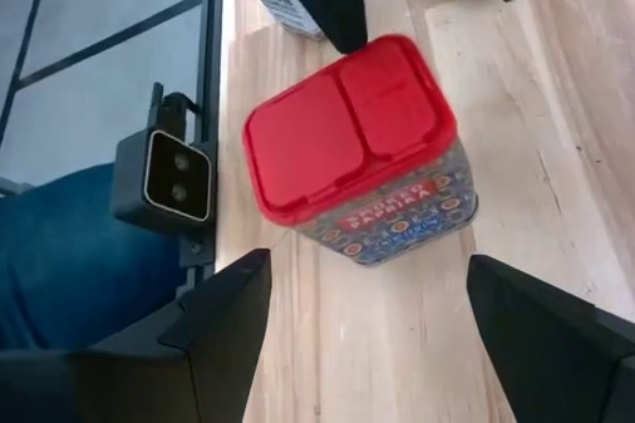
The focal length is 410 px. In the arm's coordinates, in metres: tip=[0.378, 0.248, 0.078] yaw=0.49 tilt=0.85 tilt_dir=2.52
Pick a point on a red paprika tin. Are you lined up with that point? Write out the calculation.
Red paprika tin: pixel (362, 176)
Spot straight below the gripper: (443, 304)
Gap right in the picture ≈ -0.002 m
Gap up in the picture ≈ 0.027 m
Picture right, in the arm's axes = (cos(yaw), sin(yaw)) = (cos(0.49), sin(0.49)) = (0.882, 0.471)
Picture up, in the arm's axes = (-sin(yaw), cos(yaw)) = (-0.471, 0.882)
Move = gap right · picture right + gap up · picture up = -0.002 · (0.882, 0.471) + 0.027 · (-0.471, 0.882) = (-0.014, 0.023) m
New position = tip + move = (0.378, 0.248) + (-0.014, 0.023) = (0.364, 0.271) m
Length of the move = √((-0.014)² + 0.023²) = 0.027 m
Lined up (within 0.02 m)? 0.027 ≥ 0.02, so no
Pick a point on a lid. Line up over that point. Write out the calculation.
Lid: pixel (359, 126)
Spot straight below the gripper: (443, 304)
Gap right in the picture ≈ -0.002 m
Gap up in the picture ≈ 0.042 m
Picture right, in the arm's axes = (cos(yaw), sin(yaw)) = (cos(0.49), sin(0.49)) = (0.882, 0.471)
Picture up, in the arm's axes = (-sin(yaw), cos(yaw)) = (-0.471, 0.882)
Move = gap right · picture right + gap up · picture up = -0.002 · (0.882, 0.471) + 0.042 · (-0.471, 0.882) = (-0.022, 0.036) m
New position = tip + move = (0.378, 0.248) + (-0.022, 0.036) = (0.356, 0.284) m
Length of the move = √((-0.022)² + 0.036²) = 0.042 m
Lined up already (within 0.02 m)? 0.042 ≥ 0.02, so no
